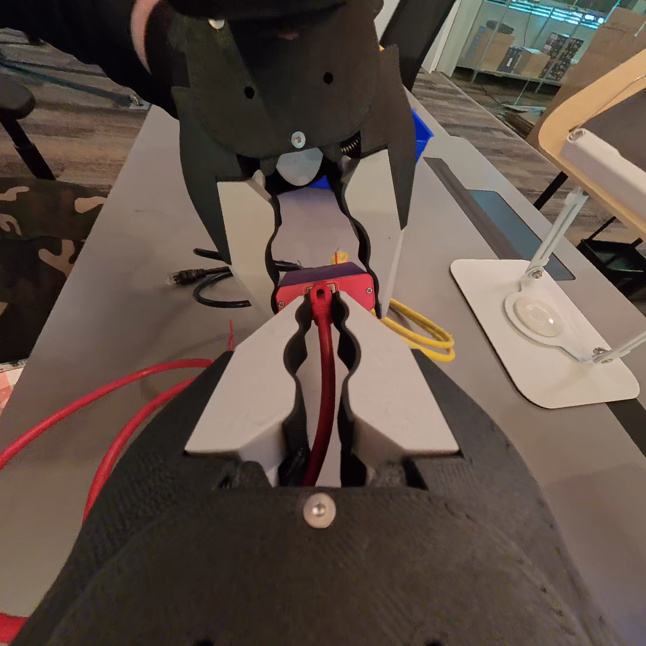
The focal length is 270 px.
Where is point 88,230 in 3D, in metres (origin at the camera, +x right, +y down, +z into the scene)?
(-0.310, -0.122, 0.358)

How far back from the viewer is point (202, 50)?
94 millimetres

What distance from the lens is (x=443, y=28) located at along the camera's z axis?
12.080 ft

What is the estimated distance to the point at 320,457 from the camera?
0.10 m

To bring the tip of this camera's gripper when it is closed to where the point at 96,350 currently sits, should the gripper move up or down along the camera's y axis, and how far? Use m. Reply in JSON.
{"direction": "down", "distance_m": 0.040}

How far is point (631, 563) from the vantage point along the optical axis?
8.56 inches

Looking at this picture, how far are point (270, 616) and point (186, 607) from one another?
1.2cm

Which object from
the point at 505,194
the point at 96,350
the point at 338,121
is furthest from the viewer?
the point at 505,194

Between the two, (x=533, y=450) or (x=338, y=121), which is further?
(x=533, y=450)

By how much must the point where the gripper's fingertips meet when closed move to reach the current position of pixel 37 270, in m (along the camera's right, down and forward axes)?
(-0.320, -0.044, 0.151)

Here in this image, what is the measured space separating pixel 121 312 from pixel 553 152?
48.3cm

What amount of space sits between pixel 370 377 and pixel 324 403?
35 millimetres

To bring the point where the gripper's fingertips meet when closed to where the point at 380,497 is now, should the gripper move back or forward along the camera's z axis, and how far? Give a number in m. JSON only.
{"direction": "back", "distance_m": 0.101}

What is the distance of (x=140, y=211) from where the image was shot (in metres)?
0.37

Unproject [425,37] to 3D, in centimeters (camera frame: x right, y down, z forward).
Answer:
(41.7, -116.7, 110.8)

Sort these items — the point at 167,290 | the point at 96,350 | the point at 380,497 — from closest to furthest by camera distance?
the point at 380,497 < the point at 96,350 < the point at 167,290

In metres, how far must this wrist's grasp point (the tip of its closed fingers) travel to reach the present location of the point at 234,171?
0.07

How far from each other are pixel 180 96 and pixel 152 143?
0.49 meters

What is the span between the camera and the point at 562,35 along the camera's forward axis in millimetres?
3709

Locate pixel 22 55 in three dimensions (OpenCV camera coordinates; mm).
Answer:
(-2502, -2227, 2256)

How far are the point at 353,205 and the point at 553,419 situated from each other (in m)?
0.31

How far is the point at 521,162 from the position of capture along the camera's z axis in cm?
256.8

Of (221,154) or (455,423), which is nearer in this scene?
(455,423)

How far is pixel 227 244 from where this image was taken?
13.8cm

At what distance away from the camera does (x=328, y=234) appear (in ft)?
1.32

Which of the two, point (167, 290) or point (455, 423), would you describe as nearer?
point (455, 423)

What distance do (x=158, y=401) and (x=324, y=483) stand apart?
151mm
